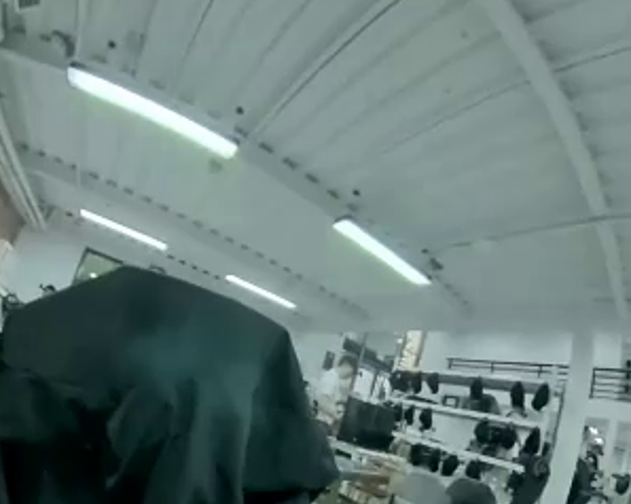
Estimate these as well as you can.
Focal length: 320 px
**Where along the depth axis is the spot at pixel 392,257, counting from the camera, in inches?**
118.1

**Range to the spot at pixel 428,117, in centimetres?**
211.7

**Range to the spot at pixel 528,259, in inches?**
116.1

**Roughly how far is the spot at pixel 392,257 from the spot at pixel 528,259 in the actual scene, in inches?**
53.7

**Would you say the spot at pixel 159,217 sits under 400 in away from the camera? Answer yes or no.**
yes

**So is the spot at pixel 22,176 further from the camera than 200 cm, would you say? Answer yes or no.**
yes

